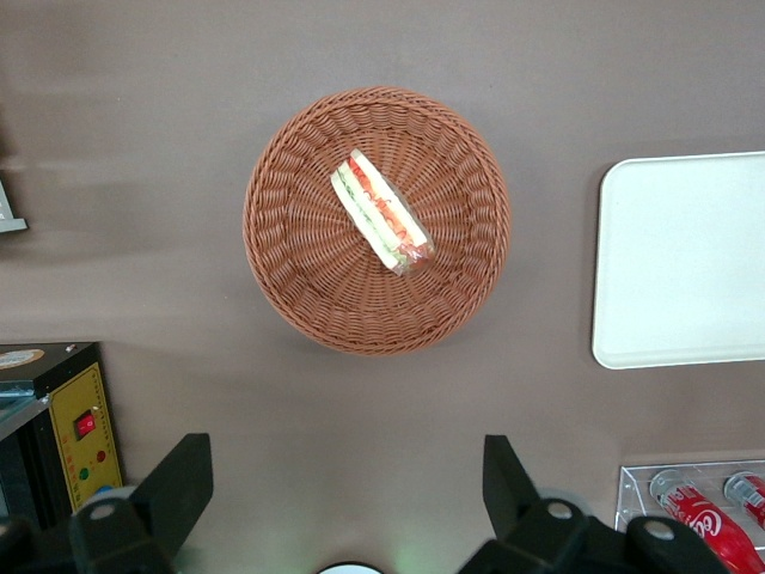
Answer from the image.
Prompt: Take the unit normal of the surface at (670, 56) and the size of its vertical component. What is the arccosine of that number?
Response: approx. 0 degrees

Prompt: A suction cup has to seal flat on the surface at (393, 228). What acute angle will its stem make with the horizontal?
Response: approx. 50 degrees

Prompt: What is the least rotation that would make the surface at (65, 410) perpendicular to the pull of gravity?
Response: approx. 89 degrees

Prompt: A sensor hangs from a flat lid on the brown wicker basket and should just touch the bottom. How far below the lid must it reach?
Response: approx. 47 mm

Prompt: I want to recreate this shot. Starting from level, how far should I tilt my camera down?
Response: approx. 76 degrees

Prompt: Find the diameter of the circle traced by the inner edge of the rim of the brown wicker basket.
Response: approx. 274 mm

